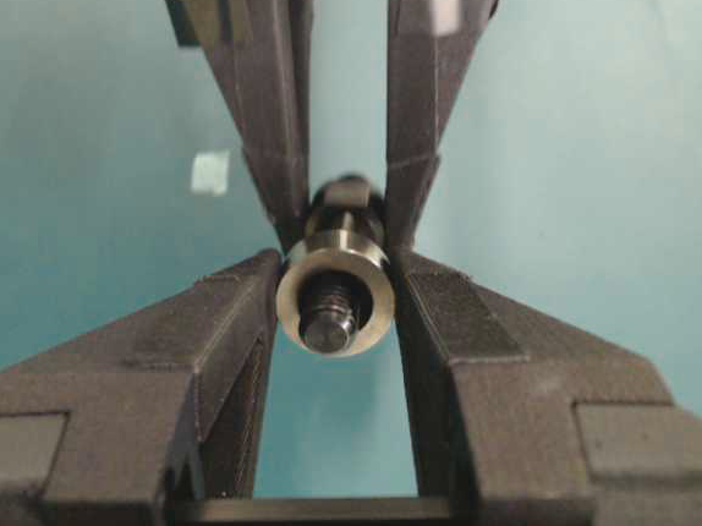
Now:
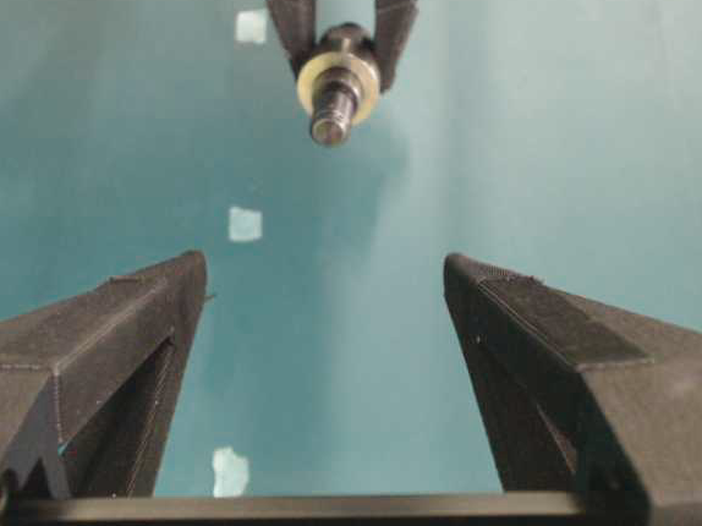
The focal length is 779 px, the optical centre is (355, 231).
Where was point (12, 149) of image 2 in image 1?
out of view
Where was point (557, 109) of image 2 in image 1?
[596, 244]
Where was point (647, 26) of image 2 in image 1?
[695, 140]
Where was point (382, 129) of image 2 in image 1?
hidden
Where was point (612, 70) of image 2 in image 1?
[658, 194]
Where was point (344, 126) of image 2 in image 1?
[347, 329]
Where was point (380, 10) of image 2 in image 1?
[393, 164]
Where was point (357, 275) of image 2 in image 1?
[356, 465]
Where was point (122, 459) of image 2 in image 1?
on the gripper
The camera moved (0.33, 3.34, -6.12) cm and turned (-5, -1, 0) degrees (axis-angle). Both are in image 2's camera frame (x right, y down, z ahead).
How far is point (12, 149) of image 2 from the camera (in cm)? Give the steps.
In image 1: out of view, so can't triangulate
Depth by eye ≈ 29.1 cm
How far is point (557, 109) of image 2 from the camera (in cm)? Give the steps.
In image 1: (596, 244)
Lens distortion: small
With the camera's turn undone = (596, 244) rotated by (5, 1, 0) degrees = (612, 176)
Disparity in y = 176 − 109 = 67 px
Pixels from centre = 176 − 231 = -55 px
Depth = (focal length × move down − pixels from centre × move ahead) / disparity = (779 × 3.34 − (-55) × (-6.12)) / 67 = (2601.86 − 336.6) / 67 = 2265.26 / 67 = 33.8 cm
